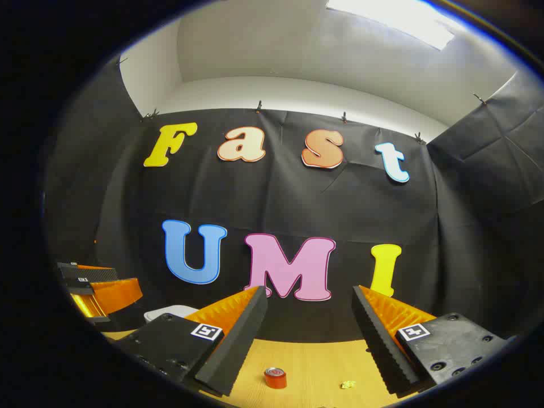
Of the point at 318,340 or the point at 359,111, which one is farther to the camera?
the point at 359,111

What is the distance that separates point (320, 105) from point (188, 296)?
85.96 inches

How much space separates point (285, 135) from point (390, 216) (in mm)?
685

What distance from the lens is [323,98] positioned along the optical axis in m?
1.716

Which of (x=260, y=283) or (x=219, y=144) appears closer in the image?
(x=260, y=283)

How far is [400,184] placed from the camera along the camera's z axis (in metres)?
0.737

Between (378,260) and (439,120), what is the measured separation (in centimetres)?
303.0

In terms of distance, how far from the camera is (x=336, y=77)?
1732 mm

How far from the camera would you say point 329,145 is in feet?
2.704

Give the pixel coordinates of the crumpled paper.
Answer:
(347, 384)

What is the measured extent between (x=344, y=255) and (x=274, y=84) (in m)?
2.211

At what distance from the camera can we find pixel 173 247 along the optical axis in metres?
0.707

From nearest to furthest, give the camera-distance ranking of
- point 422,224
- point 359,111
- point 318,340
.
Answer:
1. point 318,340
2. point 422,224
3. point 359,111

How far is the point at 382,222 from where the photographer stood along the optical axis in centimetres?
67.7

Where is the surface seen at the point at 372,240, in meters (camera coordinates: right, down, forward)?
(0.414, 0.175, 0.658)

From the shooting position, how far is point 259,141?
33.22 inches

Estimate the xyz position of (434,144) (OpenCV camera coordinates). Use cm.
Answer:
(104.9, -47.7, 77.1)

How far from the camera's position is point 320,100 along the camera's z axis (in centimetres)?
170.6
